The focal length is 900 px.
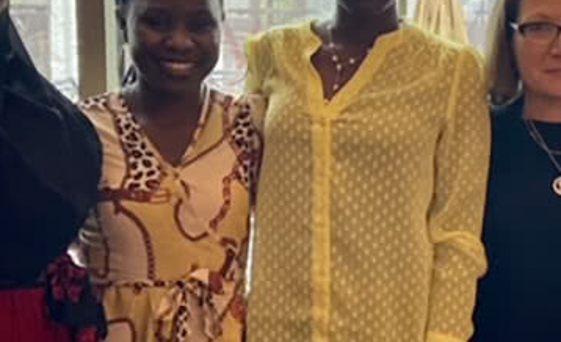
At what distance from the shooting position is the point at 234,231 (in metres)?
1.44

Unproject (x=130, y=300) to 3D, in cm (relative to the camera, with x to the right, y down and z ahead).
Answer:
(-23, 20, 142)

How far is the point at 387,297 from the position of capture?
139 cm

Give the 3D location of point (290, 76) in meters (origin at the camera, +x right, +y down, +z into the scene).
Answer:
(0.02, -0.16, 1.48)

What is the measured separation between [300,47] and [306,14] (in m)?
0.61

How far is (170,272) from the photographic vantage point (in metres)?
1.41

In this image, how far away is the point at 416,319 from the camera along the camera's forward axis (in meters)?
1.40

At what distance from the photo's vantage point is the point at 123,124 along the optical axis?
4.76 ft

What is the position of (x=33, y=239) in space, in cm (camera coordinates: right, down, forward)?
(-34, 9, 128)

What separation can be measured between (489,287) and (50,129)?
2.36 feet

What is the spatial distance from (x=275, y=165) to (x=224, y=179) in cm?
8

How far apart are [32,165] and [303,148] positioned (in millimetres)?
402

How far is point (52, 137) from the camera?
1.30 metres

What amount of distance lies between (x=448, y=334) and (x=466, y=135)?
0.32m

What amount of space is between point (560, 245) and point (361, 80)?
1.34 ft

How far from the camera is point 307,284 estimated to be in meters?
1.41

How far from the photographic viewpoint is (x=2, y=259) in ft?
4.11

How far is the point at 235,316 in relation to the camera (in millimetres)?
1440

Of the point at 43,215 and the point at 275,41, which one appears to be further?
the point at 275,41

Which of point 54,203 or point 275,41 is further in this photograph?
point 275,41
